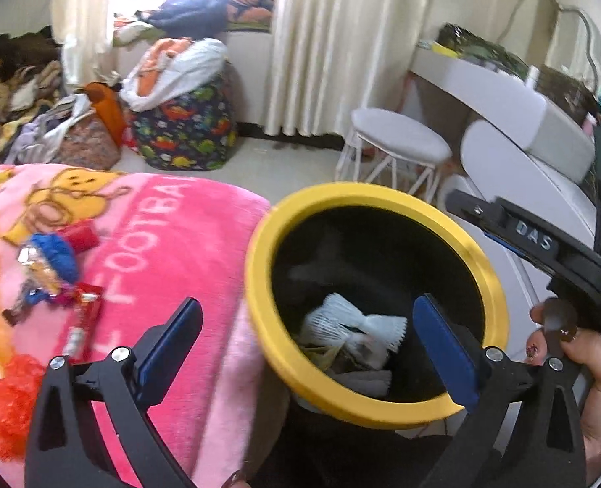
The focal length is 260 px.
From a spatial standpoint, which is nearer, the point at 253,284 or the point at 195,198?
the point at 253,284

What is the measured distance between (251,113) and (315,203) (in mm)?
1223

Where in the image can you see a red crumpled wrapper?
(4, 408)

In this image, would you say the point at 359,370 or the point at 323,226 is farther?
the point at 359,370

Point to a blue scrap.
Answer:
(55, 253)

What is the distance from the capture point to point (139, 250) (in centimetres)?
22.2

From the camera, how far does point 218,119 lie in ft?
3.281

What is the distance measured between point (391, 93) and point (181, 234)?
121.5 cm

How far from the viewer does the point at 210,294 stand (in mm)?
209

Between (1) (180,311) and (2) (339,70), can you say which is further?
(2) (339,70)

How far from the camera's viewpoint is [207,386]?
0.161 m

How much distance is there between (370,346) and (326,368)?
81mm

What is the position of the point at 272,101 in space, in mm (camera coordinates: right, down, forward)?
(-133, -664, 1077)

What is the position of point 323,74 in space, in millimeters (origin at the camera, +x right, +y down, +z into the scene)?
(104, -785, 1012)

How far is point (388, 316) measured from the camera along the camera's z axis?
14.80 inches

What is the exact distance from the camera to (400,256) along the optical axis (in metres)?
0.334

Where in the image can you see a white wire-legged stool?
[401,135]

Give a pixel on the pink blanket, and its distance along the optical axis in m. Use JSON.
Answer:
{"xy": [179, 232], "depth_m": 0.246}

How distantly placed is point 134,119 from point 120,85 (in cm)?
60.5

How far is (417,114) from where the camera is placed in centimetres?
113.9

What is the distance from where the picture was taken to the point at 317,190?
11.15 inches

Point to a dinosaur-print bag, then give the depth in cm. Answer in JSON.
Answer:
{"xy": [187, 131], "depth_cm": 93.6}
